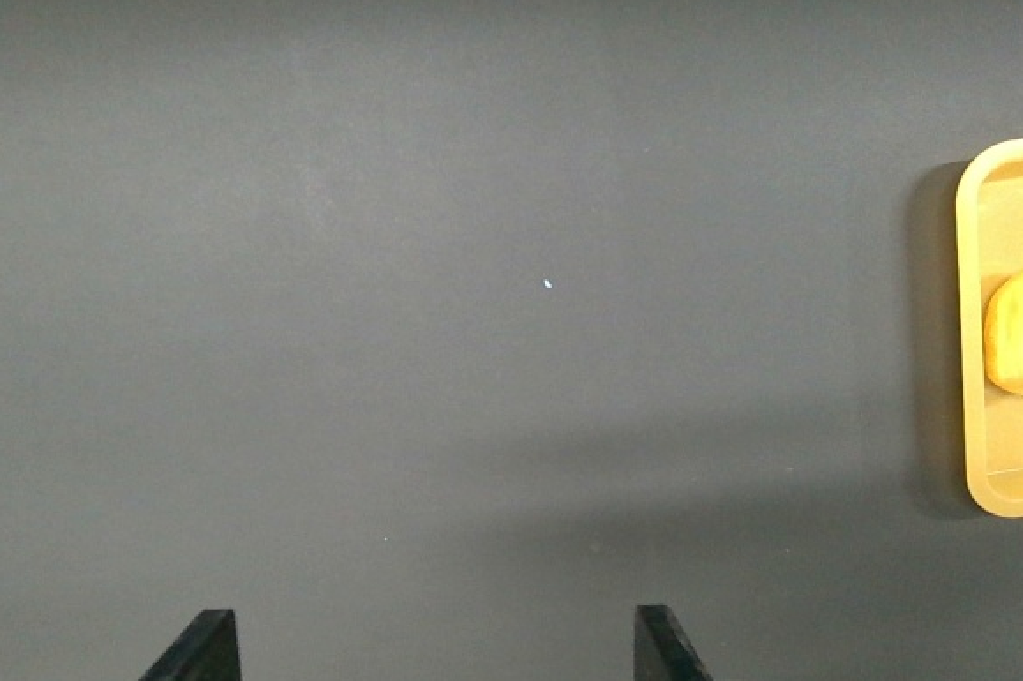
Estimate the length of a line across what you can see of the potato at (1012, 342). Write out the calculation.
True span ≈ 8.4 cm
Edge pixels: (1012, 276), (1012, 394)
Span in the image = 394 - 276 = 118 px
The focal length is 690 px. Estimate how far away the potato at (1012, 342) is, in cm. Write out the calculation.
Distance from the camera = focal length × true span / span in the image = 690 × 8.4 / 118 = 49.1 cm
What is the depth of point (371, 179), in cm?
48.1
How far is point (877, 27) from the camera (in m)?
0.466
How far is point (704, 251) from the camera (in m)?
0.488
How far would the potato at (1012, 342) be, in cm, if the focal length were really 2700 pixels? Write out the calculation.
Distance from the camera = focal length × true span / span in the image = 2700 × 8.4 / 118 = 192.2 cm
